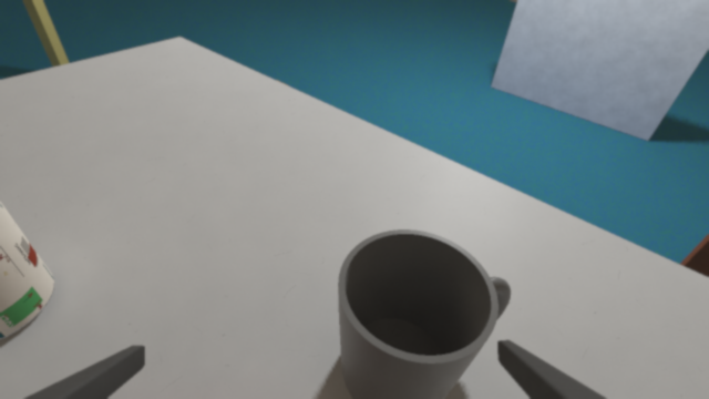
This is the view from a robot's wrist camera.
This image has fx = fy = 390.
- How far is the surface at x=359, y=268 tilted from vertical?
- approximately 3 deg
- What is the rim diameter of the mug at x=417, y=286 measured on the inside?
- approximately 80 millimeters
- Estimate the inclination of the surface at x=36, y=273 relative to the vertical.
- approximately 0 deg
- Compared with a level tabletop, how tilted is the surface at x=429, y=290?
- approximately 86 deg
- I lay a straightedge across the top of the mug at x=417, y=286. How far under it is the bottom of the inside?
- approximately 87 millimeters
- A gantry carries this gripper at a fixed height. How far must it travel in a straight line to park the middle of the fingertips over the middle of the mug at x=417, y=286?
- approximately 85 millimeters
